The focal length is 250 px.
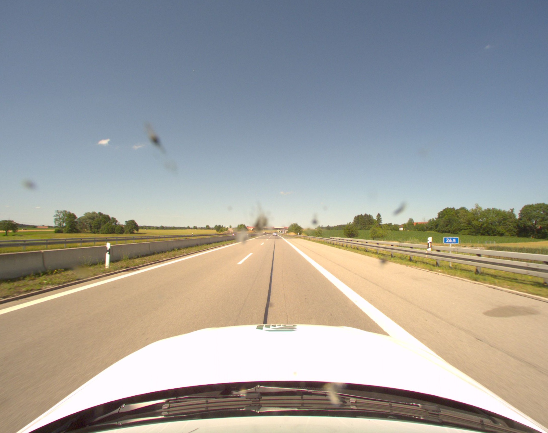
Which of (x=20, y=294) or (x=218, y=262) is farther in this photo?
(x=218, y=262)

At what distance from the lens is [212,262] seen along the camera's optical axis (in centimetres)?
1264

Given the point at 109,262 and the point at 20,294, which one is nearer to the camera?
the point at 20,294

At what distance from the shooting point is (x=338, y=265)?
1093 centimetres

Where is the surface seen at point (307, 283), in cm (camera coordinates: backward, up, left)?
(-710, -194, -98)

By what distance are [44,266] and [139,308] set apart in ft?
20.0

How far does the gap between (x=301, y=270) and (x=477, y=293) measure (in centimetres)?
521

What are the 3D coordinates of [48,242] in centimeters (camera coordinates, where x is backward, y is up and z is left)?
(-2257, -240, 2069)

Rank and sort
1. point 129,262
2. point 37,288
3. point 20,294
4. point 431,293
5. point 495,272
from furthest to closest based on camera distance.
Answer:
point 129,262 → point 495,272 → point 37,288 → point 20,294 → point 431,293

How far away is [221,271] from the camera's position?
9660 mm

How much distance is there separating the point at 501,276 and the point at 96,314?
1066cm

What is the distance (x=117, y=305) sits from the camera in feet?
16.7

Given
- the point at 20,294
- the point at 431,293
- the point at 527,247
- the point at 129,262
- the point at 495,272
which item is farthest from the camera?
the point at 527,247

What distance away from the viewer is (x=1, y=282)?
6650 millimetres

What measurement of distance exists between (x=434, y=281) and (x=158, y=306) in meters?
7.37

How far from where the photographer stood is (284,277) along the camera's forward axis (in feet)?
26.7

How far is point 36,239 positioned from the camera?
21.9 metres

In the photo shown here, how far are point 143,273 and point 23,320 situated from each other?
16.4ft

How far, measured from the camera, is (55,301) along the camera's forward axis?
17.7 ft

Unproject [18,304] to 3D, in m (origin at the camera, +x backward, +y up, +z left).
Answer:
(-5.26, -1.89, 5.55)

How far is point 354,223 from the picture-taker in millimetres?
77705

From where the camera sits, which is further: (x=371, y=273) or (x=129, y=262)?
(x=129, y=262)

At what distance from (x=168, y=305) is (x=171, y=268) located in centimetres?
585
